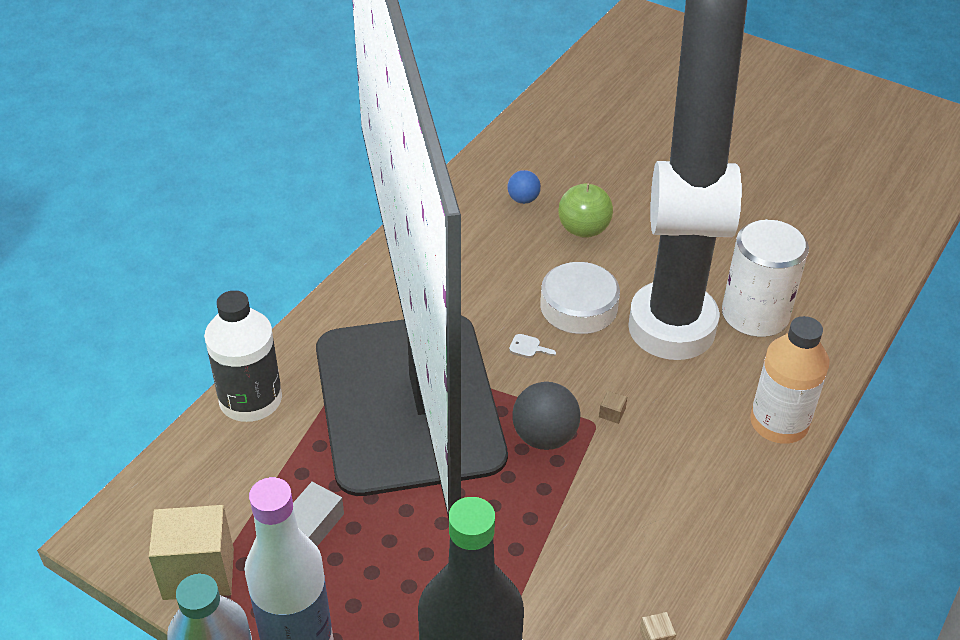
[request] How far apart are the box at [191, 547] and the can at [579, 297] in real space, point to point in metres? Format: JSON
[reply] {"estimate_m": 0.5}
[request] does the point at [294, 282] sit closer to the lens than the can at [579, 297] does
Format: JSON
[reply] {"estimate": false}
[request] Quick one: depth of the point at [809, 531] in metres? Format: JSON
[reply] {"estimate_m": 2.2}
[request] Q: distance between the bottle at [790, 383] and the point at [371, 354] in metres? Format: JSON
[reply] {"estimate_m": 0.4}
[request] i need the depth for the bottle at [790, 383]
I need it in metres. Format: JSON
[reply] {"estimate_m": 1.2}
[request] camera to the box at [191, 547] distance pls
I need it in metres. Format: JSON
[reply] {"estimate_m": 1.0}
